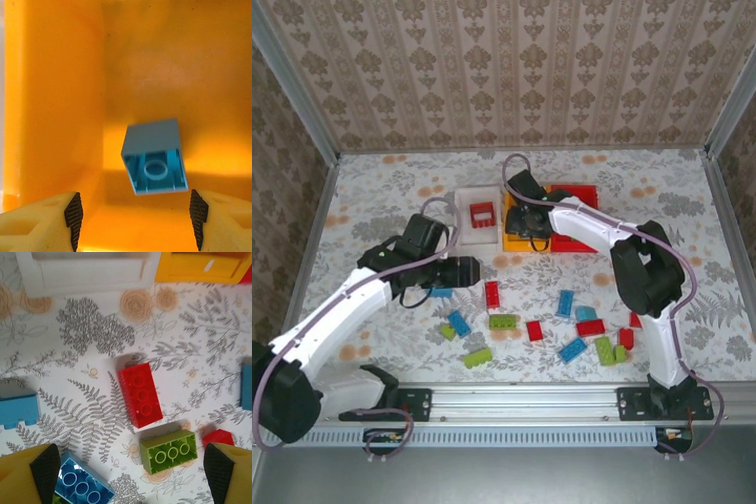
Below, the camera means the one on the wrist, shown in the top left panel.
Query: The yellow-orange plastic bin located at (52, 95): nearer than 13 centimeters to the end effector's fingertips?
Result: Yes
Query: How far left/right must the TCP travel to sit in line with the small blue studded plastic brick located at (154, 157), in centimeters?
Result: Approximately 1 centimeter right.
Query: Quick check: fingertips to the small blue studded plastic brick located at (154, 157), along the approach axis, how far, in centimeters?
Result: Approximately 3 centimeters.
